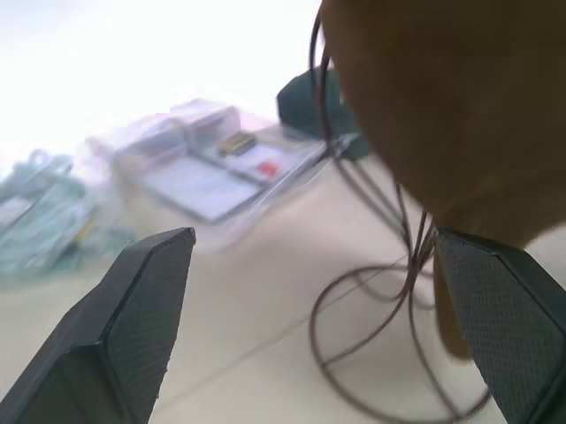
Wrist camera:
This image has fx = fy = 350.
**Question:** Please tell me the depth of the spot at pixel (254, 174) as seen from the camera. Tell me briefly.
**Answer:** About 49.2 centimetres.

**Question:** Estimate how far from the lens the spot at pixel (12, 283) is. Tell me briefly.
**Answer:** 37.5 centimetres from the camera.

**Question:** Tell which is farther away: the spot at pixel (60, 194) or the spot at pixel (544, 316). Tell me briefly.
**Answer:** the spot at pixel (60, 194)

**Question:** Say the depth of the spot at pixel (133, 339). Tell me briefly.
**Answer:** 6.3 centimetres from the camera.

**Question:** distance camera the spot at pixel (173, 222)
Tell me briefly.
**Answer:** The camera is 43.3 centimetres from the spot at pixel (173, 222).

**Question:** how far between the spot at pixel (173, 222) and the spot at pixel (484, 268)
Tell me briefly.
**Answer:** Looks like 39.8 centimetres.

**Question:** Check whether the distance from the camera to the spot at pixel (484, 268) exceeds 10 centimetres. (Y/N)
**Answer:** N

